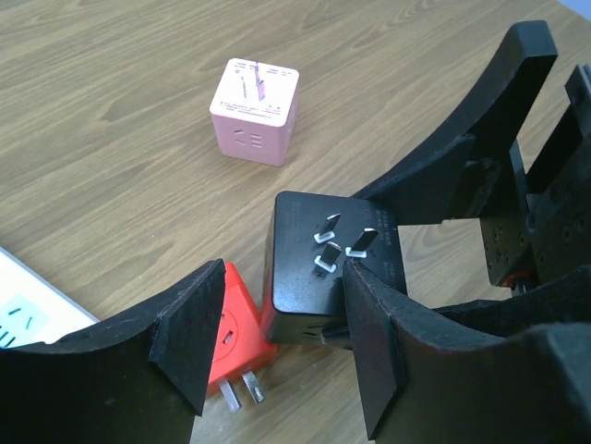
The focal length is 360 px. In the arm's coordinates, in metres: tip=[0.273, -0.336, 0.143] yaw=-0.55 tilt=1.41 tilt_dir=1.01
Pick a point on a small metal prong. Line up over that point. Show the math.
Small metal prong: at (249, 378)
Going straight down, the gripper lands at: (283, 269)
Error right in the picture ≈ -0.019 m
Error up in the picture ≈ -0.032 m
Picture right, in the arm's axes = (cos(yaw), sin(yaw)) = (cos(-0.55), sin(-0.55)) = (0.853, -0.523)
Picture up, in the arm's axes = (-sin(yaw), cos(yaw)) = (0.523, 0.853)
Move = error right × picture right + error up × picture up = -0.019 × (0.853, -0.523) + (-0.032) × (0.523, 0.853) = (-0.033, -0.017) m
Target = tip + move = (0.273, -0.336) + (-0.033, -0.017) = (0.240, -0.353) m
Distance to move = √((-0.033)² + (-0.017)²) = 0.037 m
Lined up to begin with (within 0.02 m)? 0.037 ≥ 0.02, so no
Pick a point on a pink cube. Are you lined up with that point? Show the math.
Pink cube: at (253, 110)
Going straight down, the gripper lands at: (283, 269)
Error right in the picture ≈ -0.024 m
Error up in the picture ≈ 0.154 m
Picture right, in the arm's axes = (cos(yaw), sin(yaw)) = (cos(-0.55), sin(-0.55)) = (0.853, -0.523)
Picture up, in the arm's axes = (-sin(yaw), cos(yaw)) = (0.523, 0.853)
Move = error right × picture right + error up × picture up = -0.024 × (0.853, -0.523) + 0.154 × (0.523, 0.853) = (0.060, 0.144) m
Target = tip + move = (0.273, -0.336) + (0.060, 0.144) = (0.333, -0.192) m
Distance to move = √(0.060² + 0.144²) = 0.156 m
Lined up (within 0.02 m)? 0.156 ≥ 0.02, so no
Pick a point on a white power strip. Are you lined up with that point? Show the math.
White power strip: at (38, 314)
Going straight down, the gripper lands at: (283, 269)
Error right in the picture ≈ -0.156 m
Error up in the picture ≈ 0.006 m (measured parallel to the ground, though from here the point appears below the landing spot)
Picture right, in the arm's axes = (cos(yaw), sin(yaw)) = (cos(-0.55), sin(-0.55)) = (0.853, -0.523)
Picture up, in the arm's axes = (-sin(yaw), cos(yaw)) = (0.523, 0.853)
Move = error right × picture right + error up × picture up = -0.156 × (0.853, -0.523) + 0.006 × (0.523, 0.853) = (-0.130, 0.087) m
Target = tip + move = (0.273, -0.336) + (-0.130, 0.087) = (0.143, -0.249) m
Distance to move = √((-0.130)² + 0.087²) = 0.156 m
Lined up (within 0.02 m)? 0.156 ≥ 0.02, so no
